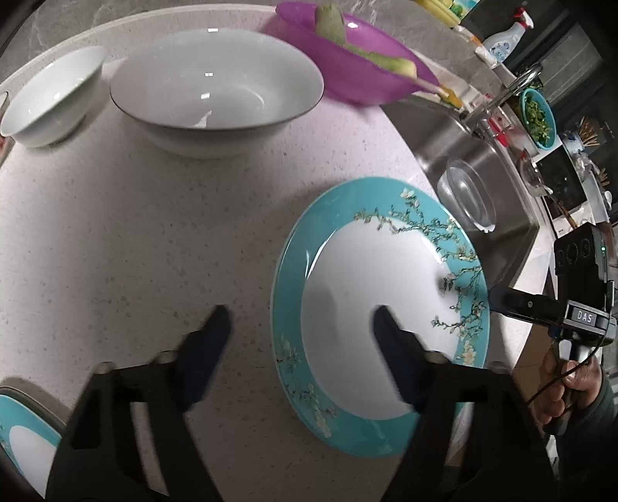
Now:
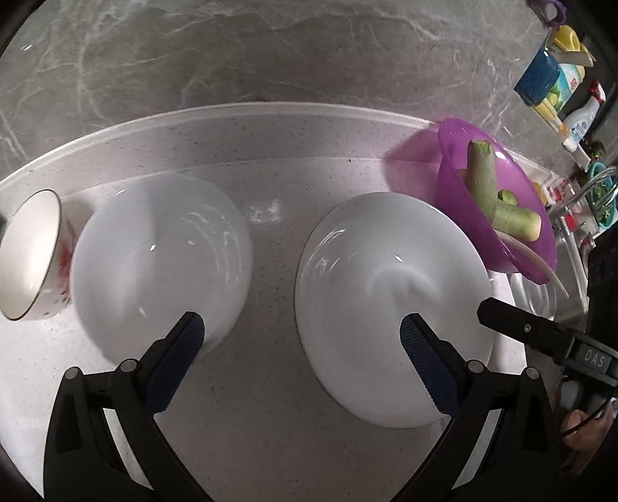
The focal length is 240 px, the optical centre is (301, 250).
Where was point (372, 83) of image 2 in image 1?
out of view
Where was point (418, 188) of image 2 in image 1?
hidden
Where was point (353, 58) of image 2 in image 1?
out of view
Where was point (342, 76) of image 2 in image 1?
out of view
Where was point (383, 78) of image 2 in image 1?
out of view
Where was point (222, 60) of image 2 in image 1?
out of view
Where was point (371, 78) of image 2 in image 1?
out of view
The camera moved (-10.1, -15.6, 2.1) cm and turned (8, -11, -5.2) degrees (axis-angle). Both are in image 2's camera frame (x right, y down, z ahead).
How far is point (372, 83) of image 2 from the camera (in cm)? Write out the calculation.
In image 1: out of view, so can't triangulate
Estimated depth ≈ 17.3 cm
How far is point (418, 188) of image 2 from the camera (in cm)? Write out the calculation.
In image 1: hidden, so can't triangulate
Estimated depth ≈ 25.0 cm
